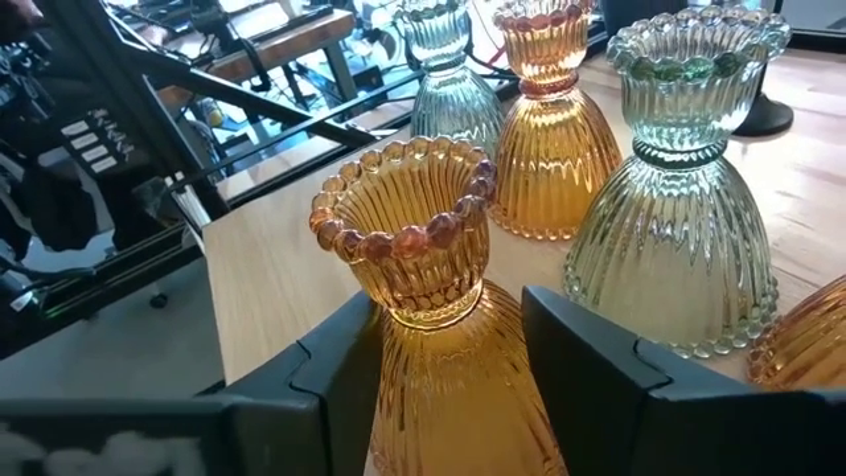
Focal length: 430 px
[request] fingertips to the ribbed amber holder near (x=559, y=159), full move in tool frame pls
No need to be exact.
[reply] 5 cm to the right, then 2 cm up, then 9 cm forward.
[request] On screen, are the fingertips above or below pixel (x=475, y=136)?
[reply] Below.
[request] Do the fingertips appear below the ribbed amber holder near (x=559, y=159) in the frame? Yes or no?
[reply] Yes.
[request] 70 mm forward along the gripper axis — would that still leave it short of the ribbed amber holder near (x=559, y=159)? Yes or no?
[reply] Yes.
